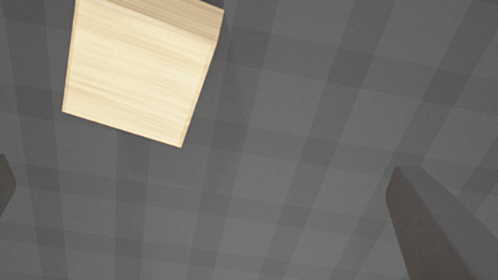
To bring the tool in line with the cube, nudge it left.
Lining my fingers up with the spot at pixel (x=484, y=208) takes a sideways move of 14.1 centimetres right.
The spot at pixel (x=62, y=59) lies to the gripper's left.
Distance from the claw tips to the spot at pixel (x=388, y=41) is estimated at 9.8 centimetres.
